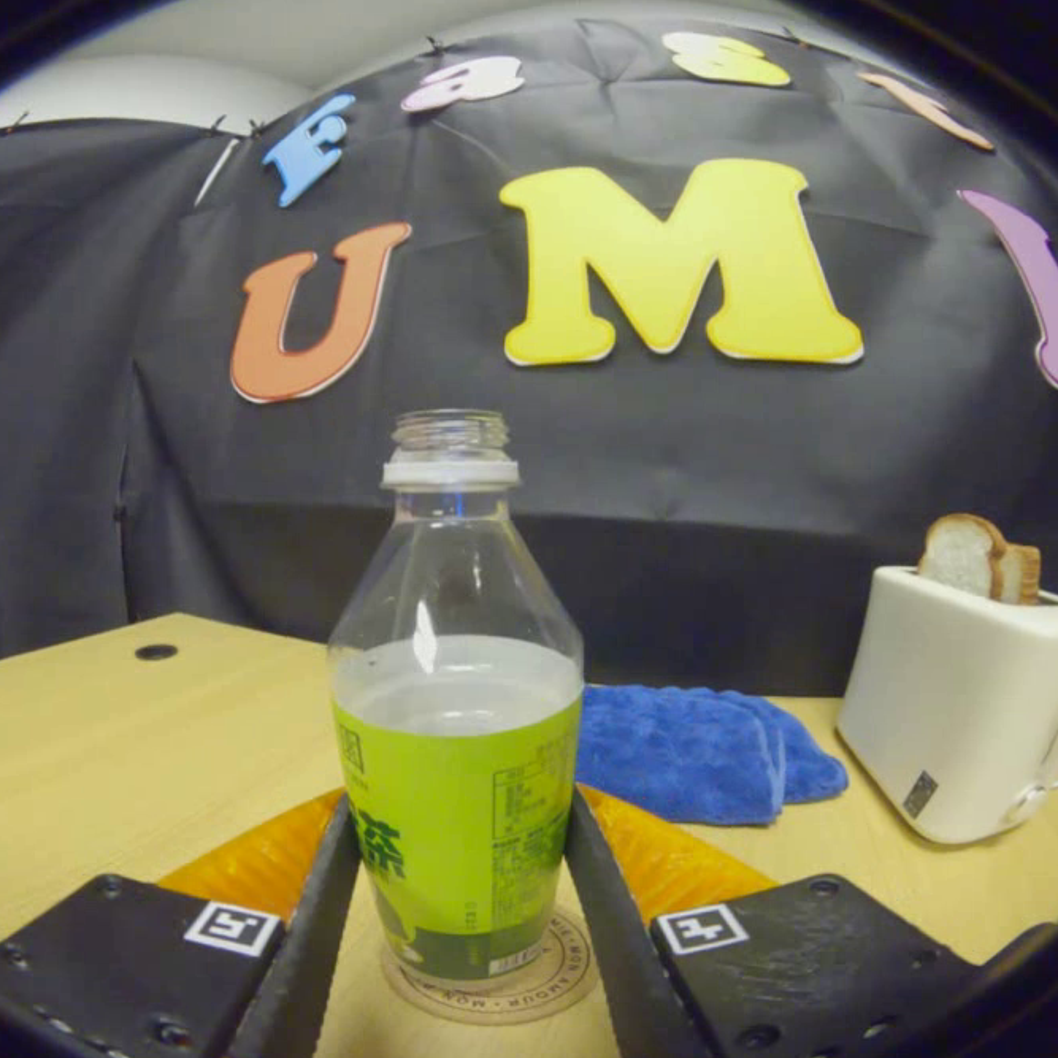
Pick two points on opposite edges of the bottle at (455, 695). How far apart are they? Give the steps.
Real span ≈ 5.4 cm
Edges: (333, 695), (581, 695)
Apparent span = 581 - 333 = 248 px
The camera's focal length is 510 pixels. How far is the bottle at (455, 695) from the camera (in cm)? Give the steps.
Distance = focal length × real span / apparent span = 510 × 5.4 / 248 = 11.1 cm
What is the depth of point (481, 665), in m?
0.101
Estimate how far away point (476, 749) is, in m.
0.095
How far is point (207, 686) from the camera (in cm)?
46.8
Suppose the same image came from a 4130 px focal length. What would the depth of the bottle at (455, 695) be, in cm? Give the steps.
Distance = focal length × real span / apparent span = 4130 × 5.4 / 248 = 89.9 cm
